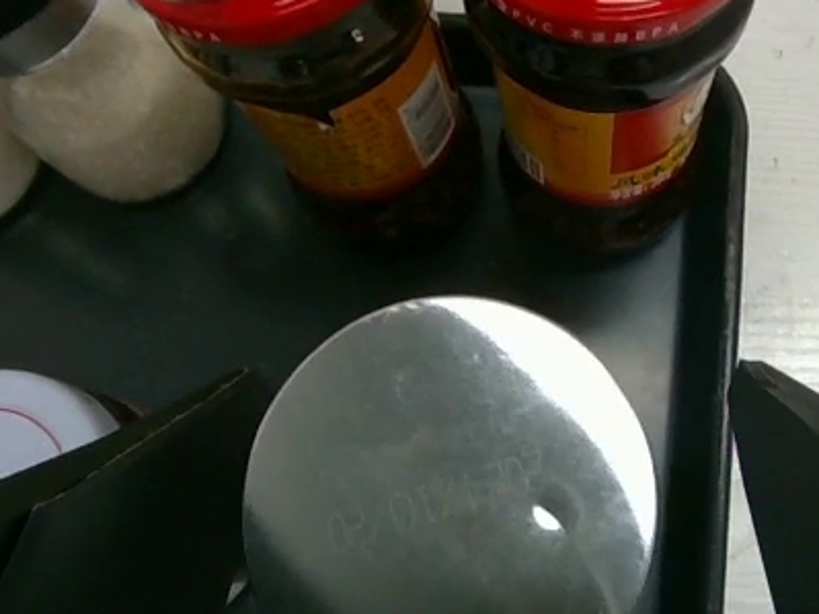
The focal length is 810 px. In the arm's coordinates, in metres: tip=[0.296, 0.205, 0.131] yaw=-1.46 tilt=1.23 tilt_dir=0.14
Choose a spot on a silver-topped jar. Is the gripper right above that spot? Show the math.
Silver-topped jar: at (450, 497)
Where the gripper would land: (497, 385)
Gap right in the image ≈ -0.003 m
Gap up in the image ≈ -0.024 m
Image right, in the arm's axes = (cos(yaw), sin(yaw)) = (cos(-1.46), sin(-1.46)) = (0.111, -0.994)
Image up, in the arm's axes = (-sin(yaw), cos(yaw)) = (0.994, 0.111)
Move = gap right × image right + gap up × image up = -0.003 × (0.111, -0.994) + (-0.024) × (0.994, 0.111) = (-0.024, 0.000) m
Goal = tip + move = (0.296, 0.205) + (-0.024, 0.000) = (0.272, 0.205) m
Length of the move = √((-0.024)² + 0.000²) = 0.024 m
Lined up (within 0.02 m)? 0.024 ≥ 0.02, so no
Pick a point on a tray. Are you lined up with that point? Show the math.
Tray: at (136, 304)
Where the gripper would land: (497, 385)
Gap right in the image ≈ -0.140 m
Gap up in the image ≈ 0.059 m
Image right, in the arm's axes = (cos(yaw), sin(yaw)) = (cos(-1.46), sin(-1.46)) = (0.111, -0.994)
Image up, in the arm's axes = (-sin(yaw), cos(yaw)) = (0.994, 0.111)
Move = gap right × image right + gap up × image up = -0.140 × (0.111, -0.994) + 0.059 × (0.994, 0.111) = (0.043, 0.146) m
Goal = tip + move = (0.296, 0.205) + (0.043, 0.146) = (0.339, 0.351) m
Length of the move = √(0.043² + 0.146²) = 0.152 m
Lined up (within 0.02 m)? 0.152 ≥ 0.02, so no
